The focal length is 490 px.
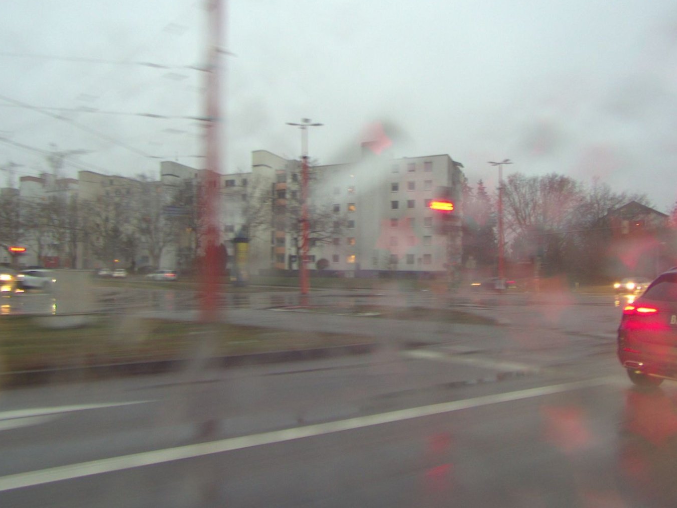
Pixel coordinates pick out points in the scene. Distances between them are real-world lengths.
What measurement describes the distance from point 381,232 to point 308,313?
63808 mm

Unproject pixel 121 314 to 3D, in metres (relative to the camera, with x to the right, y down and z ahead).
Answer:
(-7.04, 1.88, 15.42)

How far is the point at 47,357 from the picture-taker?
257 inches

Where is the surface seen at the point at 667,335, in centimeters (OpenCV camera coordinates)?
(349, 83, 558)

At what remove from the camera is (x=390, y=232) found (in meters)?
80.4

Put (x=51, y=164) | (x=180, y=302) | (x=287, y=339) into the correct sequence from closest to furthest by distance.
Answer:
(x=287, y=339) → (x=180, y=302) → (x=51, y=164)

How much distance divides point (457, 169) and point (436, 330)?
234 ft

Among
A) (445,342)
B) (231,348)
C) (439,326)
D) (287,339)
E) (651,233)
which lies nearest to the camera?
(651,233)

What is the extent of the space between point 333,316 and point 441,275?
4023 mm

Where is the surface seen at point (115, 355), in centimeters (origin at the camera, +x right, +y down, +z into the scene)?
(-317, 139, 675)

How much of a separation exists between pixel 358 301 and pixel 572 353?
13887 mm

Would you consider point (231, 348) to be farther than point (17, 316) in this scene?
No

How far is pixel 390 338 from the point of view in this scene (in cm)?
970

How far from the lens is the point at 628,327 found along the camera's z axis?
5.80 metres

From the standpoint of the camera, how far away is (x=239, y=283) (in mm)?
43913

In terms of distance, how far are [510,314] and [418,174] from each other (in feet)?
209

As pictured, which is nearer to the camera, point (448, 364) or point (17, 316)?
point (448, 364)

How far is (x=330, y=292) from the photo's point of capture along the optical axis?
3504cm

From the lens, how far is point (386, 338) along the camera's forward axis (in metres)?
9.64

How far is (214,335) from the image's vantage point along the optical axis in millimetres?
9476

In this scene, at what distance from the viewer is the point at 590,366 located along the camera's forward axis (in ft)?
20.0

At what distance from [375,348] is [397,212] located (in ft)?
236
